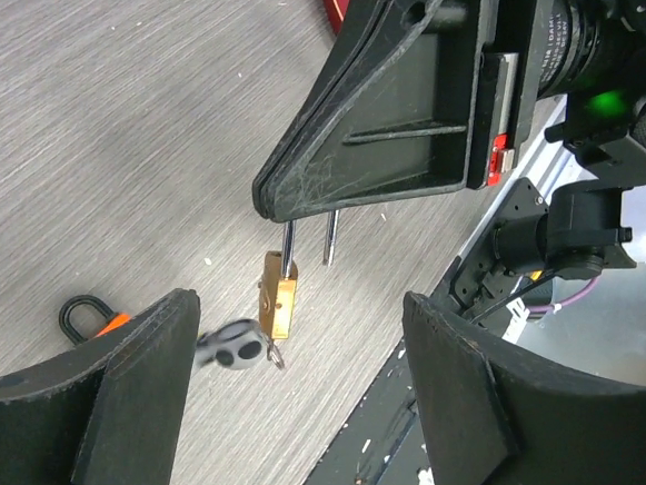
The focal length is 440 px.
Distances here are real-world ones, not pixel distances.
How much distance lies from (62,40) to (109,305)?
20.6cm

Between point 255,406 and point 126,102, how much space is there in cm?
26.8

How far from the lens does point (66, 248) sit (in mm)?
309

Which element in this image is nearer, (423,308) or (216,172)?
(423,308)

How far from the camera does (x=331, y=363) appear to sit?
39.8cm

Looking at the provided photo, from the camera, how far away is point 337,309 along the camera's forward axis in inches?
16.11

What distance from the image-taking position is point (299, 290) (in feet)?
1.290

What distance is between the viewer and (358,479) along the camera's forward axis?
391 millimetres

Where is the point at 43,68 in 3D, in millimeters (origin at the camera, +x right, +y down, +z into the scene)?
(-209, -130, 318)

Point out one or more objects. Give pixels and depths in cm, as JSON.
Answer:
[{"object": "brass padlock", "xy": [279, 298], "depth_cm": 16.6}]

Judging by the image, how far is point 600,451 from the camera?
55 millimetres

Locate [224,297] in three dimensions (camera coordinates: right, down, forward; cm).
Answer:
(-8.2, 4.6, 35.9)

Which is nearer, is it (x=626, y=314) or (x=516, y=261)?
(x=516, y=261)

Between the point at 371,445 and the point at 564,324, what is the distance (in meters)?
0.320

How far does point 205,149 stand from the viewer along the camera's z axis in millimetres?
370

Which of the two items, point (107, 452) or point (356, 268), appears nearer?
point (107, 452)

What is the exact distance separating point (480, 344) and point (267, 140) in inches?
13.21

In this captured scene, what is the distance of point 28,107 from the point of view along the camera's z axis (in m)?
0.310
